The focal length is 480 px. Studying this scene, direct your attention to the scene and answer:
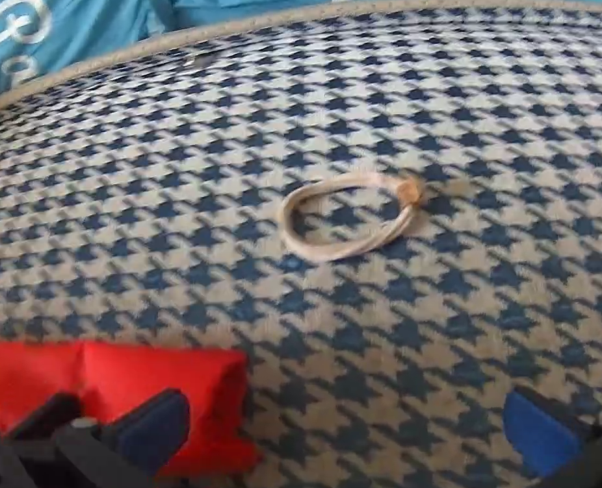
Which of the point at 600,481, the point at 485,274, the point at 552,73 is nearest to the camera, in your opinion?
the point at 600,481

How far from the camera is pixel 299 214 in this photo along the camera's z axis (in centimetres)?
25.2

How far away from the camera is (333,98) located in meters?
0.300

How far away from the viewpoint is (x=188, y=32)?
1.169 ft

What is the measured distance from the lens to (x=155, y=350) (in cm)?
19.8

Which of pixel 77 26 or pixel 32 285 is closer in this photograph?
pixel 32 285

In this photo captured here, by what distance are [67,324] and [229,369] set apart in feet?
0.380

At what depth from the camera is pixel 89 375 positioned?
0.200 m

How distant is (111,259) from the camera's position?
26.0 centimetres

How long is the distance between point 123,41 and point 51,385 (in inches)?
12.02

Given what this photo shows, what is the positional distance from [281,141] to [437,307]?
0.453ft

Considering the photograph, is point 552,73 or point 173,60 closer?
point 552,73

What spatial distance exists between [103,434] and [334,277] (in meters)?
0.153

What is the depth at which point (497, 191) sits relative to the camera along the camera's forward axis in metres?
0.239

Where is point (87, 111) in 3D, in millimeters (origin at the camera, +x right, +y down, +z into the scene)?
(-173, -108, 353)

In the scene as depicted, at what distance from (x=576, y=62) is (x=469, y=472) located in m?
0.291

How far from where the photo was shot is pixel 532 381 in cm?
18.2

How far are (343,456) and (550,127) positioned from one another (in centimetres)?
22.1

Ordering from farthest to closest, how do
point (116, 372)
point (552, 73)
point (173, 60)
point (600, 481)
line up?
1. point (173, 60)
2. point (552, 73)
3. point (116, 372)
4. point (600, 481)

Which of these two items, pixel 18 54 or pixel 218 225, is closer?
pixel 218 225

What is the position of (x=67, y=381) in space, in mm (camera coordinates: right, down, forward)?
(-110, 61, 200)

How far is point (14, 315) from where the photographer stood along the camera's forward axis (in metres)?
0.252

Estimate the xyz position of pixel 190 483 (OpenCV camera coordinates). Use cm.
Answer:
(-4.8, 9.9, 18.1)
